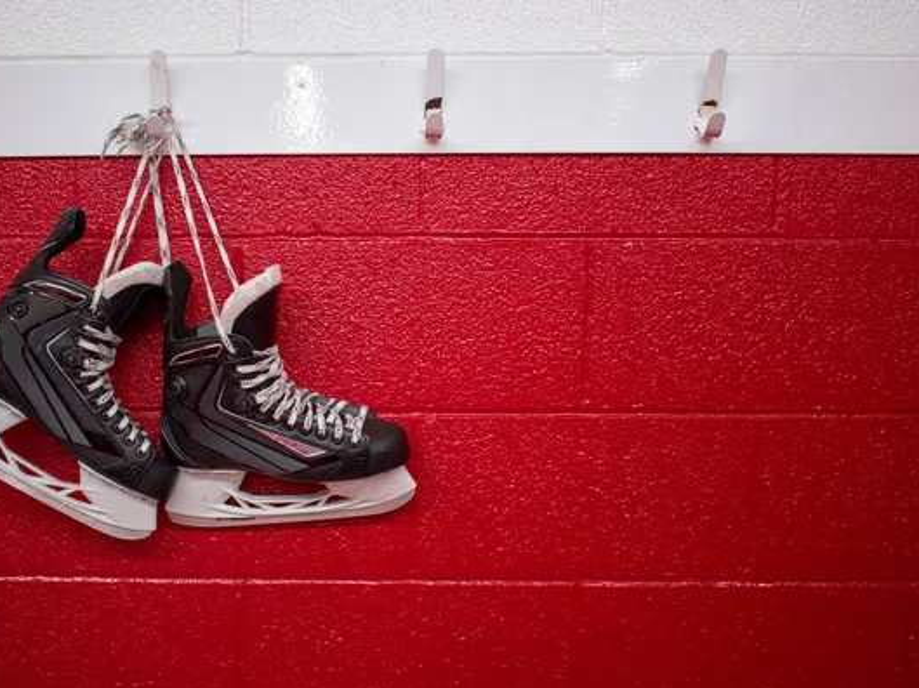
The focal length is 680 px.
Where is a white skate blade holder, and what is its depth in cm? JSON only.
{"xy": [270, 509], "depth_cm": 79.1}
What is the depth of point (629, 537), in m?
0.826
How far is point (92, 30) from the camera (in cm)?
77.8
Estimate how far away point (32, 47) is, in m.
0.777
